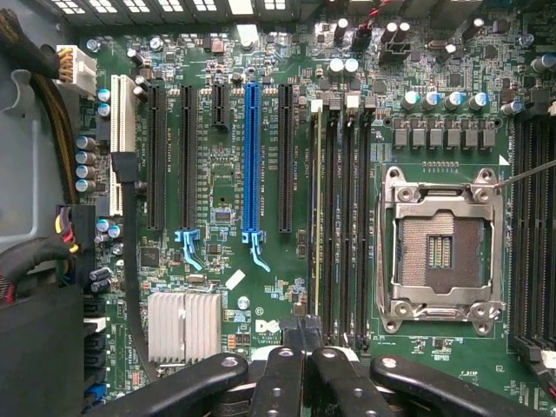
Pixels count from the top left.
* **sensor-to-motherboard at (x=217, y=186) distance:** 0.219 m
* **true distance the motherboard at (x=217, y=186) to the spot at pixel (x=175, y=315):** 0.084 m
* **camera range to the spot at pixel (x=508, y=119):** 0.208 m
